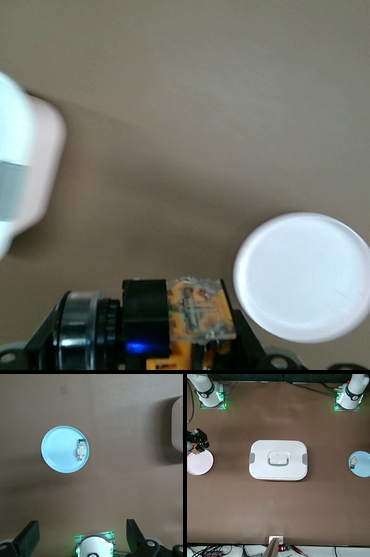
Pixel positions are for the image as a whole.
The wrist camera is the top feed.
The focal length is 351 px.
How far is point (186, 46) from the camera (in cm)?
47.2
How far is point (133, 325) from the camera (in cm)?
12.3
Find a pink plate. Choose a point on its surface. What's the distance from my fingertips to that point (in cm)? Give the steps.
Where the fingertips would meet: at (151, 323), depth ≈ 16.4 cm
Pink plate: at (306, 278), depth ≈ 49.3 cm
Forward = object depth - fingertip depth = 49.3 - 16.4 = 32.9 cm
Right of the fingertips ≈ 19.9 cm
Down from the fingertips ≈ 5.7 cm
Straight-line distance = √(forward² + right² + down²) = √(32.9² + 19.9² + 5.7²) = 38.9 cm
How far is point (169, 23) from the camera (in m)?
0.470
